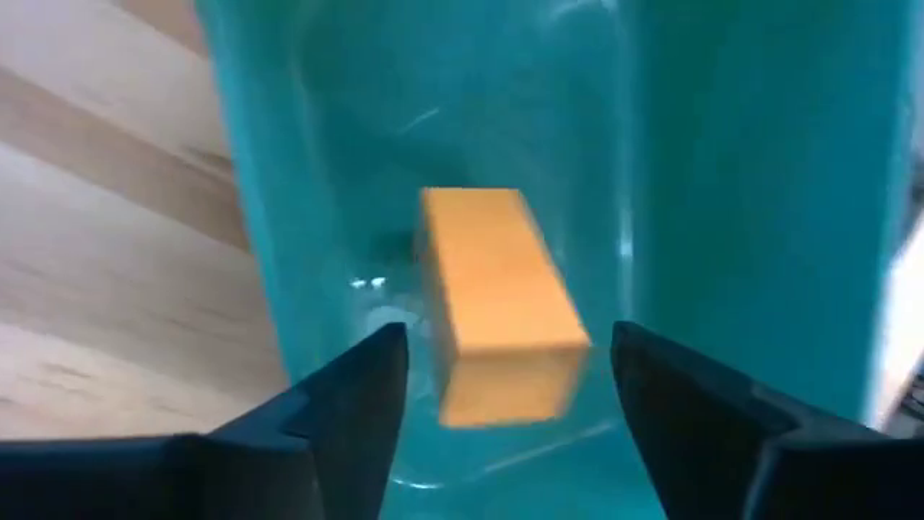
Operator here: in the gripper camera, should I jog up or down to aim at the orange block near (x=497, y=295)?
up
